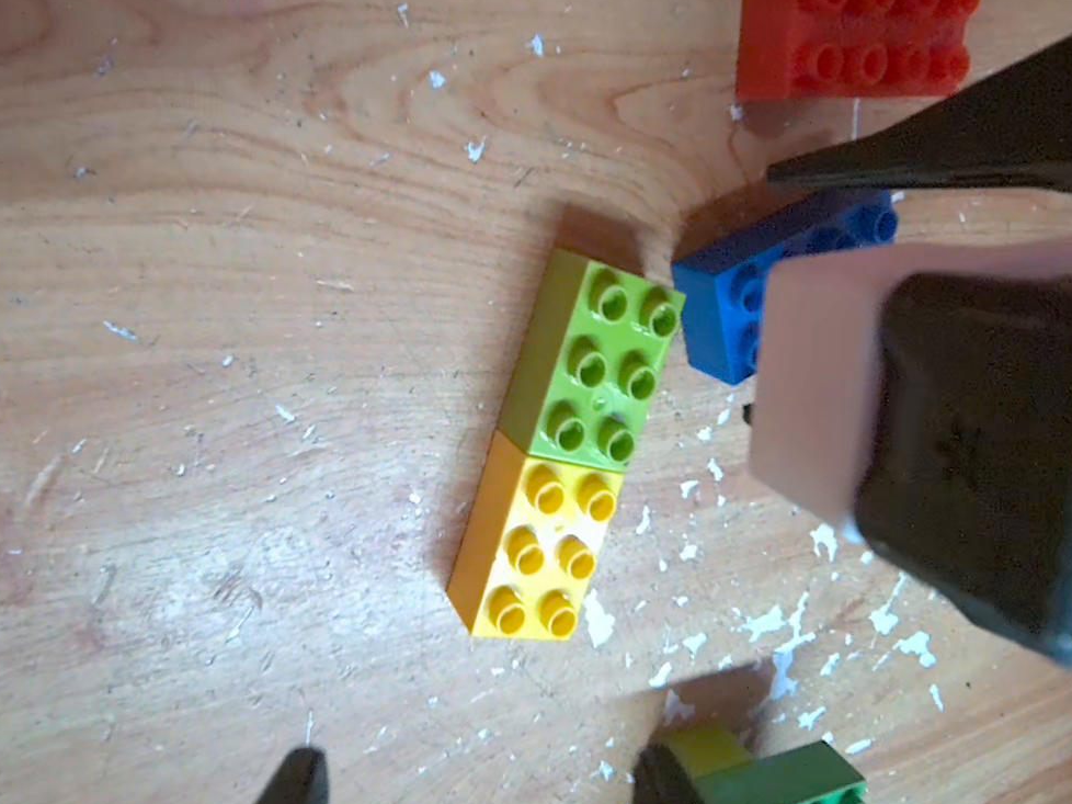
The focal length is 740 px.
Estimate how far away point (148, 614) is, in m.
0.18
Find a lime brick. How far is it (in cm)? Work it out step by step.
Location: (603, 326)
Edges: (523, 344), (656, 390)
Size in the image = √((656 − 523)² + (390 − 344)²) = 141 px
True size ≈ 3.6 cm
Depth = focal length × true size / size in the image = 740 × 3.6 / 141 = 18.9 cm
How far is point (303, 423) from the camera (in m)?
0.18
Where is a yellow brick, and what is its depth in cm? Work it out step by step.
Location: (545, 505)
Edges: (504, 638), (557, 461)
Size in the image = √((557 − 504)² + (638 − 461)²) = 185 px
True size ≈ 4.7 cm
Depth = focal length × true size / size in the image = 740 × 4.7 / 185 = 18.8 cm
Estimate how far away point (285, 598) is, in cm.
19.0
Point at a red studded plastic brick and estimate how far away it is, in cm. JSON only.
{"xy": [844, 24], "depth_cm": 18.9}
